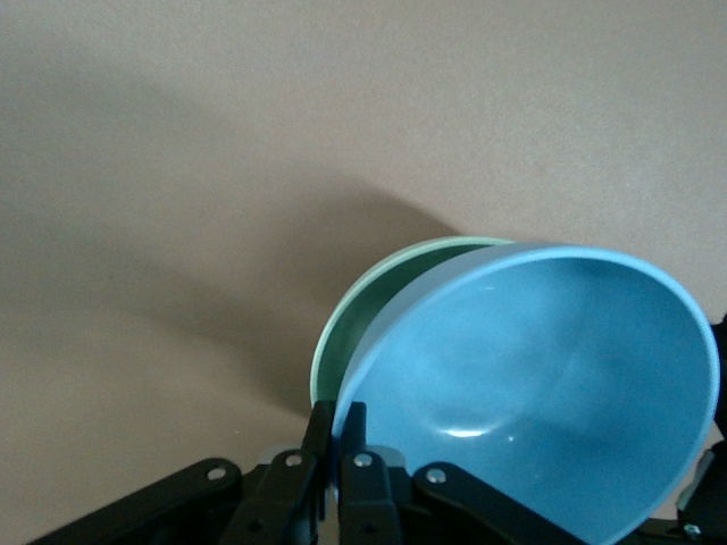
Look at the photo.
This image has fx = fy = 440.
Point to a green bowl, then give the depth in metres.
(367, 305), 0.184m
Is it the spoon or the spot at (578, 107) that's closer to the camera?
No spoon visible.
